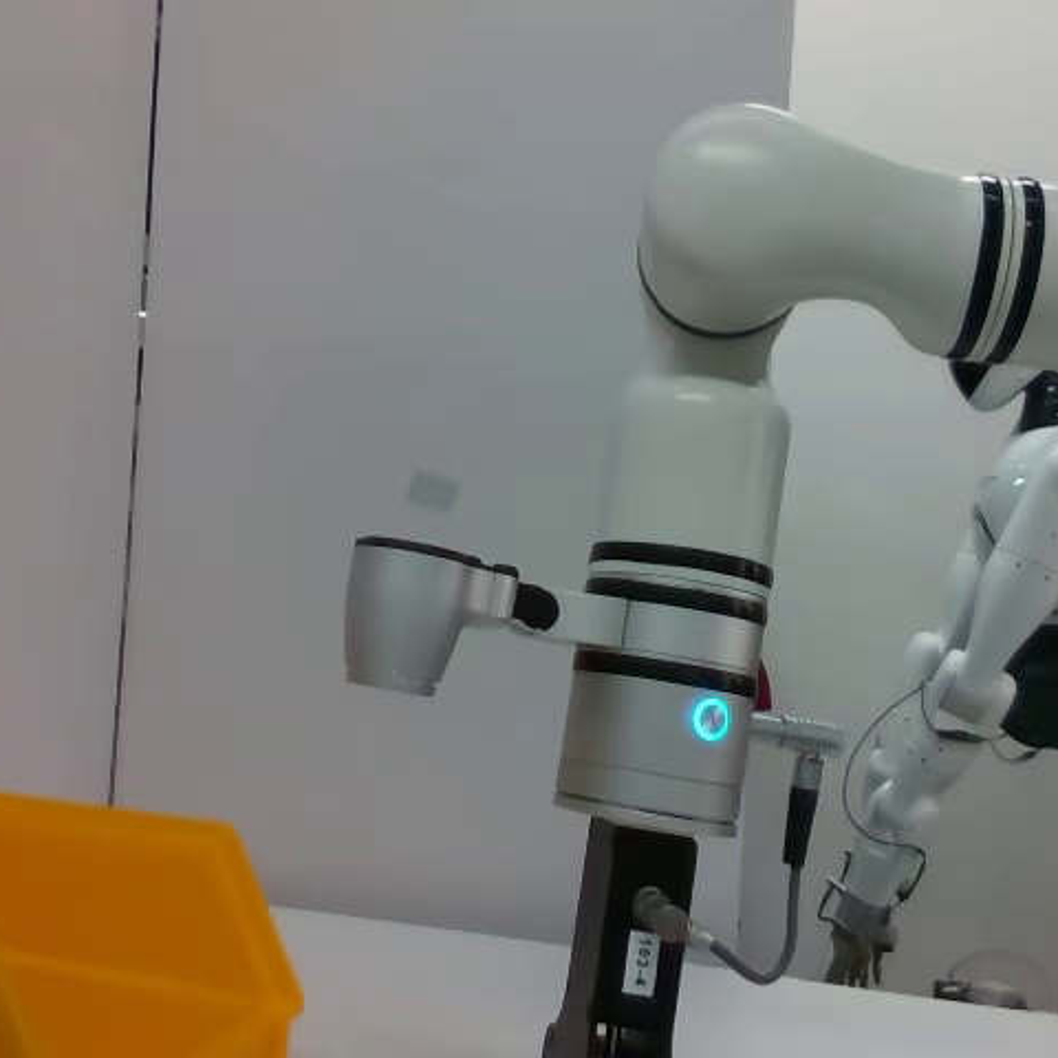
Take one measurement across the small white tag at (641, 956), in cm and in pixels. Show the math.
True size: about 2.2 cm
Edges: (637, 996), (645, 932)
Apparent size = sqrt((645 - 637)^2 + (996 - 932)^2) = 64 px
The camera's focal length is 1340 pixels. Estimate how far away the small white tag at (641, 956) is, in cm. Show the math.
Distance = focal length * true size / apparent size = 1340 * 2.2 / 64 = 46.1 cm
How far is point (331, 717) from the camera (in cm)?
84.1
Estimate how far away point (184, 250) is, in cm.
86.3
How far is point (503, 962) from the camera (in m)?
0.74
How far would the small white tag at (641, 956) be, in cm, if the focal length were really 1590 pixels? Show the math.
Distance = focal length * true size / apparent size = 1590 * 2.2 / 64 = 54.7 cm
